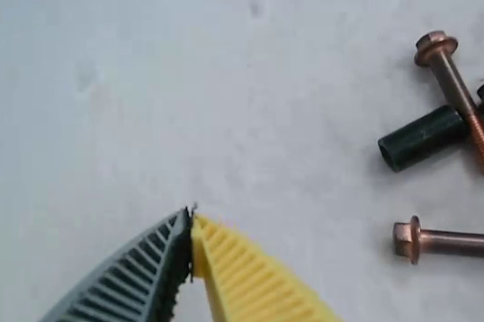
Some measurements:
gripper aperture needed for the sleeve? -> 1.8 centimetres
What's the distance between the sleeve at column 423, row 138 and the bolt at column 448, row 241? -> 4.7 centimetres
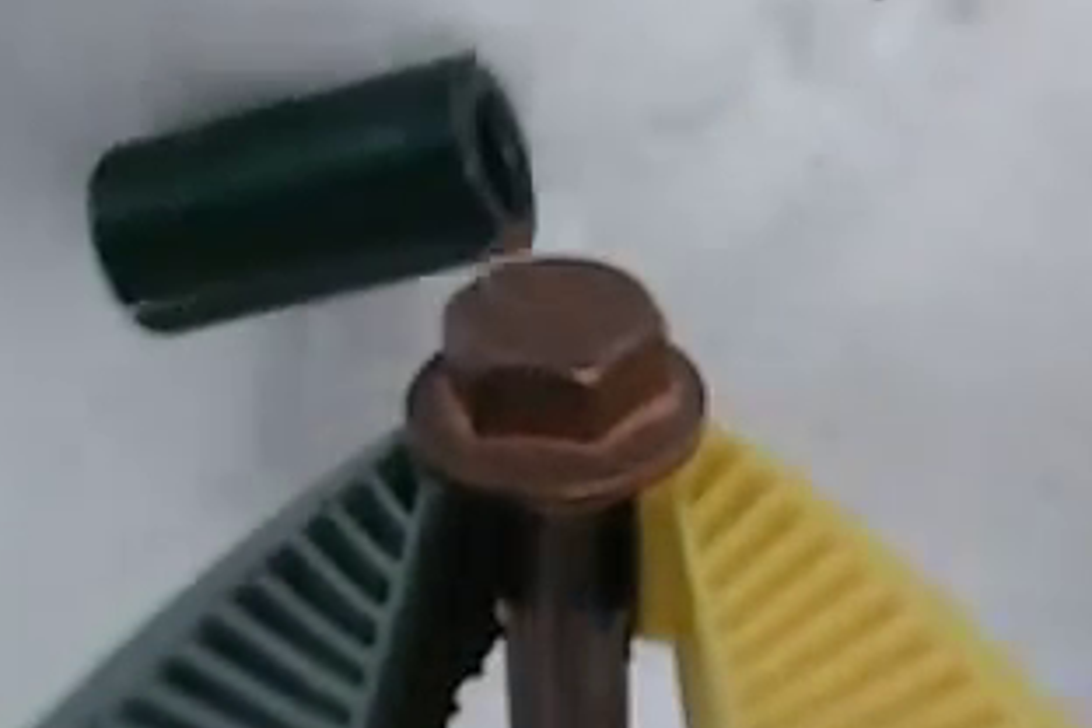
gripper aperture needed for the loose sleeve? -> 1.8 centimetres
What's the distance between the held bolt at column 565, row 722 and the loose sleeve at column 313, row 190? -> 4.8 centimetres
